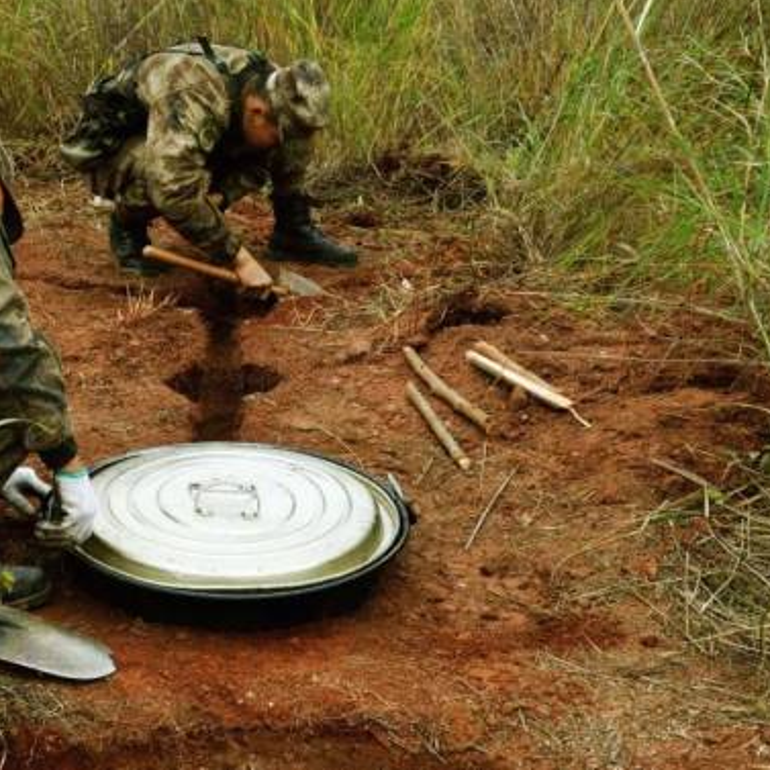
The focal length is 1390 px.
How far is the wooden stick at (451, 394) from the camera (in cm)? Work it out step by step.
Endpoints: (402, 352), (489, 430)
Actual size ~ 35.9 cm
Size in pixels = sqrt((489 - 402)**2 + (430 - 352)**2) = 117 px
Depth = focal length * actual size / size in pixels = 1390 * 35.9 / 117 = 426.5 cm
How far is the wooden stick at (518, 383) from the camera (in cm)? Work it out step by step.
Endpoints: (464, 352), (573, 407)
Actual size ~ 36.6 cm
Size in pixels = sqrt((573 - 464)**2 + (407 - 352)**2) = 122 px
Depth = focal length * actual size / size in pixels = 1390 * 36.6 / 122 = 417.0 cm
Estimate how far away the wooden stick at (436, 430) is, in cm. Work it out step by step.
Endpoints: (406, 383), (468, 469)
Actual size ~ 31.4 cm
Size in pixels = sqrt((468 - 406)**2 + (469 - 383)**2) = 106 px
Depth = focal length * actual size / size in pixels = 1390 * 31.4 / 106 = 411.8 cm
